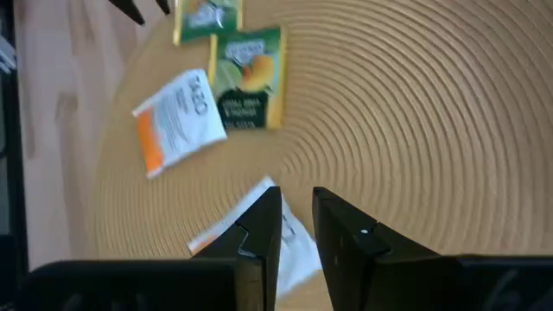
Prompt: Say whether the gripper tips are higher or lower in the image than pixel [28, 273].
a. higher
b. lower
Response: a. higher

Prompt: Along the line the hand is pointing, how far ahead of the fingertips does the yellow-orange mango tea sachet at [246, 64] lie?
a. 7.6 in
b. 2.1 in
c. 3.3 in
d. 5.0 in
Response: d. 5.0 in

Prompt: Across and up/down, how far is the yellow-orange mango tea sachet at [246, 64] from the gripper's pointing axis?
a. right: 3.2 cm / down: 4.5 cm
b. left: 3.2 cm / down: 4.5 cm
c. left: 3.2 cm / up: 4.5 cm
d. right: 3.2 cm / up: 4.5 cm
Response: c. left: 3.2 cm / up: 4.5 cm

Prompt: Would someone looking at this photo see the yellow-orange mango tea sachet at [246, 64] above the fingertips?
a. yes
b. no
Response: a. yes

